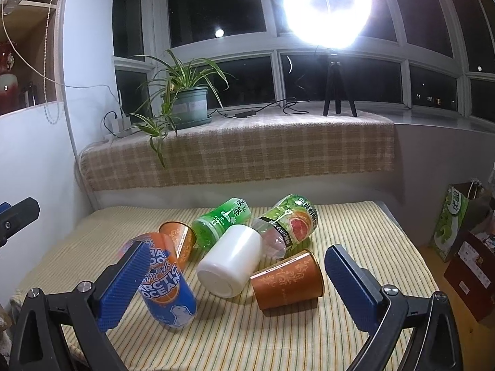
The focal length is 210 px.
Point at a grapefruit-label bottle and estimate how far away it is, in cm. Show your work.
Location: (288, 222)
Edge pixels: (272, 207), (299, 244)
Size in the image = √((299 − 272)² + (244 − 207)²) = 46 px
Actual size ≈ 7.7 cm
Depth = focal length × actual size ÷ size in the image = 210 × 7.7 ÷ 46 = 35.2 cm
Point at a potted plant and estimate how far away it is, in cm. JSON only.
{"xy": [186, 98], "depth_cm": 57.8}
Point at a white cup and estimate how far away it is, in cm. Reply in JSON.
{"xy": [230, 260], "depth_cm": 27.1}
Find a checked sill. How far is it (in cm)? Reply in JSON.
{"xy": [234, 152], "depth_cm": 49.4}
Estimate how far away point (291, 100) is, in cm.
114.7
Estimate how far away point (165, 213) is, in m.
0.54
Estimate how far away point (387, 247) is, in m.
0.30
